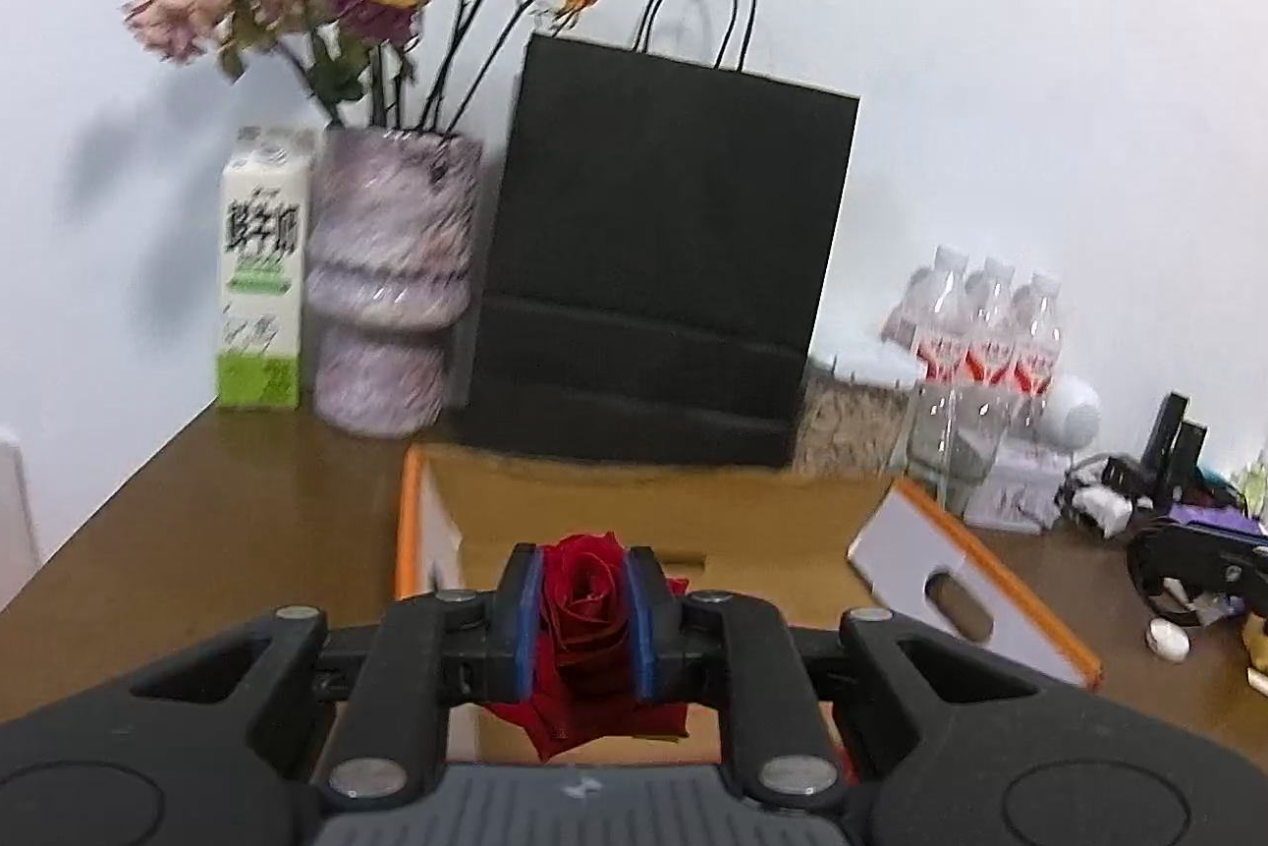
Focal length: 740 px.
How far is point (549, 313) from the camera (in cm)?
54.5
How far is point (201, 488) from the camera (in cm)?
44.9
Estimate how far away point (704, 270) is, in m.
0.539
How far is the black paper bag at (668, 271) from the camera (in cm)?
55.4
